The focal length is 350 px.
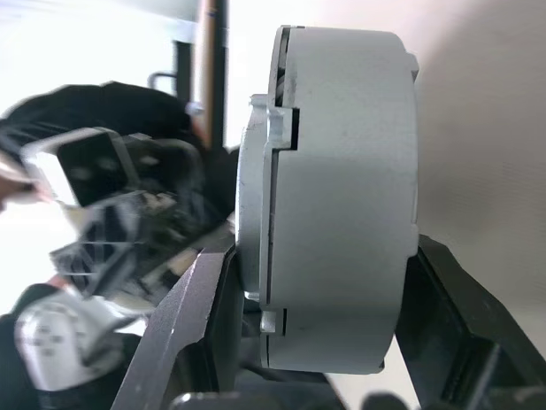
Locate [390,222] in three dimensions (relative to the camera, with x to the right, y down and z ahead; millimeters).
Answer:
(22, 3, 66)

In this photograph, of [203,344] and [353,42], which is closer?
[203,344]

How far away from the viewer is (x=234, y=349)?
0.255ft

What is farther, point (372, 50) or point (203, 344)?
point (372, 50)

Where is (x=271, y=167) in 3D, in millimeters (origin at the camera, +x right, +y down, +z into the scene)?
(0, -7, 68)

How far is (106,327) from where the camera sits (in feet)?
0.901

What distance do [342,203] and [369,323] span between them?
27 millimetres

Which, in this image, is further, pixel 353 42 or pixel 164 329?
pixel 353 42

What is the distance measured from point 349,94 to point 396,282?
0.129ft

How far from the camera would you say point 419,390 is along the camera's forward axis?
0.237 feet

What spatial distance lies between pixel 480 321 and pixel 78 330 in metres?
0.291

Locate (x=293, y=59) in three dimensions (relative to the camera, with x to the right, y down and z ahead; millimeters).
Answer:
(5, -33, 79)

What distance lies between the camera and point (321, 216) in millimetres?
67

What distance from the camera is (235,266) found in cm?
8.1

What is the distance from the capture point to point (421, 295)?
72mm

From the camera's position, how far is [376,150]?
6.7cm

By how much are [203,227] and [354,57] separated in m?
0.137

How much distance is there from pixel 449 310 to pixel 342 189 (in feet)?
0.095

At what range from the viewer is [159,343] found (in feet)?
0.199

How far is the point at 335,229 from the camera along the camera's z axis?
2.64 inches
